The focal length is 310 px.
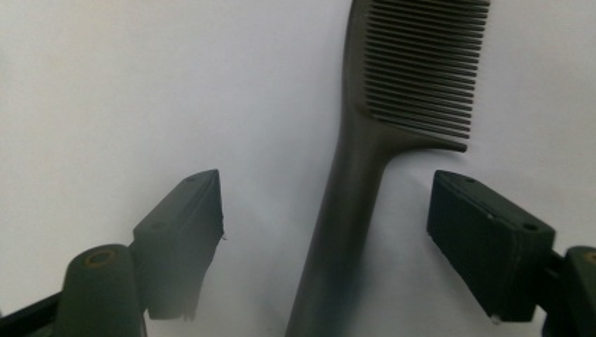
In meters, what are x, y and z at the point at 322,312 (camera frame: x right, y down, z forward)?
(0.009, 0.053, 0.112)

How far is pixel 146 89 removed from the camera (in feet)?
0.481

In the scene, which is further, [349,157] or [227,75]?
[227,75]

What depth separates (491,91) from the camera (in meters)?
0.113

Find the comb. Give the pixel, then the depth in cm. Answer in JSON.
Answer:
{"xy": [356, 183], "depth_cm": 11.2}

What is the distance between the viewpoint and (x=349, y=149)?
0.373ft

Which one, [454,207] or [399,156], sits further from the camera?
[399,156]

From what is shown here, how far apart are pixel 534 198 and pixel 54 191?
21.1 centimetres

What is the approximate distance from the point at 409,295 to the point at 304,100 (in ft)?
0.284

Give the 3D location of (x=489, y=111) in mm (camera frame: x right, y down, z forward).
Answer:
(71, -21, 112)

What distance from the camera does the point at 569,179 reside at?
105 millimetres

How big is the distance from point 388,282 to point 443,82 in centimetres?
7.7

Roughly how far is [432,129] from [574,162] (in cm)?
4.9

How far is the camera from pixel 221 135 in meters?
0.136

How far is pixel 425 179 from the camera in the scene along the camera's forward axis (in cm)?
11.5

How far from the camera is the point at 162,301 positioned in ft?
0.211

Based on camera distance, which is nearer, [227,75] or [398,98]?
[398,98]

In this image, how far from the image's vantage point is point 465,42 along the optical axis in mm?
115
